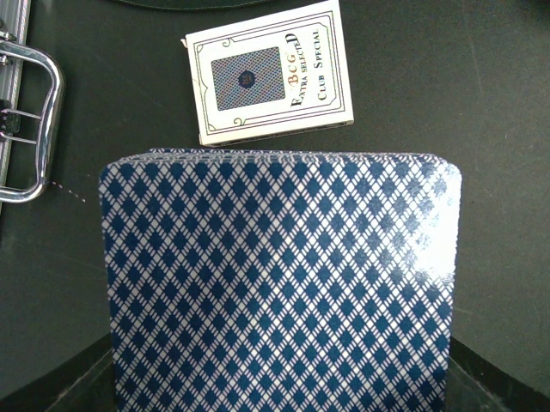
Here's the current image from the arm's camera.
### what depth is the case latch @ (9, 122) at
About 23.1 centimetres

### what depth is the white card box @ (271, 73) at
About 18.7 centimetres

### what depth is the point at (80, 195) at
About 24.0 centimetres

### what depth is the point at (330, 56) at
About 18.0 centimetres

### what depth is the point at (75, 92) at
About 23.3 centimetres

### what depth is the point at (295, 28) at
About 18.2 centimetres

